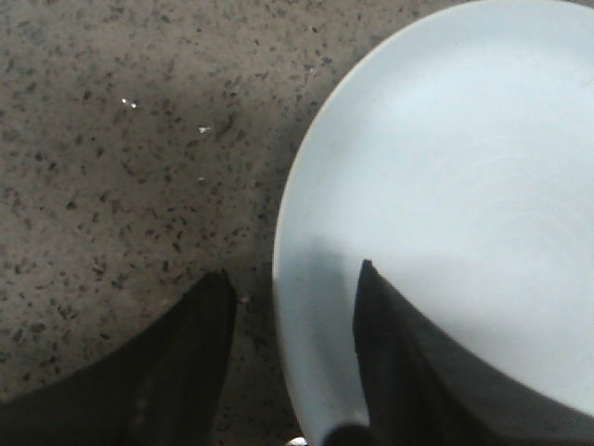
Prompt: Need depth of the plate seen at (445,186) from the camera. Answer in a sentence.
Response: I'd estimate 6.2 inches.

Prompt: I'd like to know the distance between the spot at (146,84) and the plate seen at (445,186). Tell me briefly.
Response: approx 4.1 inches

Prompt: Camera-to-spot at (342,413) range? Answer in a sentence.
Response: I'd estimate 5.3 inches.

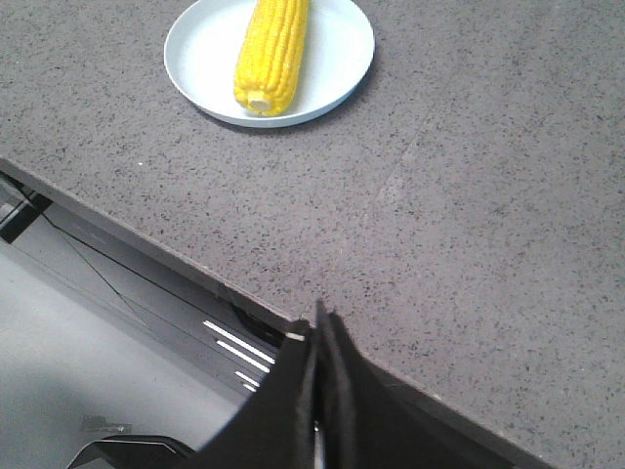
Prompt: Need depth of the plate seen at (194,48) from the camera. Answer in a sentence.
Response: I'd estimate 17.5 inches.

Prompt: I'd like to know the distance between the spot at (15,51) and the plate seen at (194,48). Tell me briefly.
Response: approx 6.8 inches

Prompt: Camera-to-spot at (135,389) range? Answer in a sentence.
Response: I'd estimate 41.5 inches.

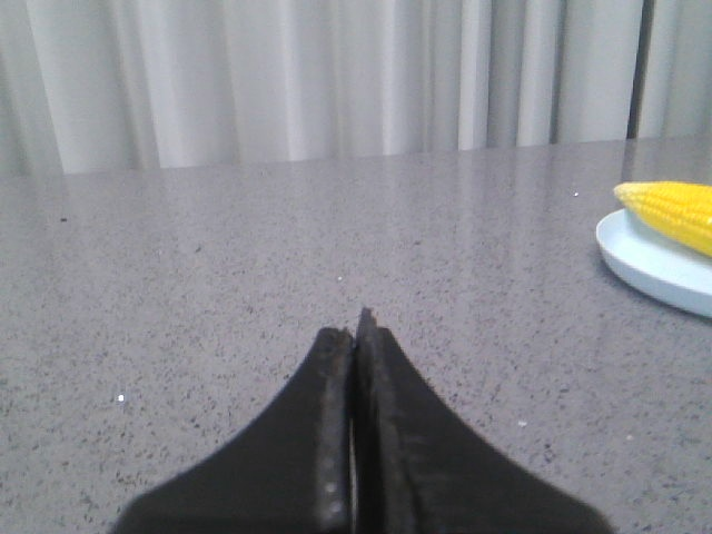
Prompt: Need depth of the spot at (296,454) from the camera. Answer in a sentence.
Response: I'd estimate 2.8 inches.

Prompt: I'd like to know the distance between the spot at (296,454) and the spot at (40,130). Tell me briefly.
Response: approx 30.7 inches

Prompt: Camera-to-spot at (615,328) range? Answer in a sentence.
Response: I'd estimate 12.1 inches.

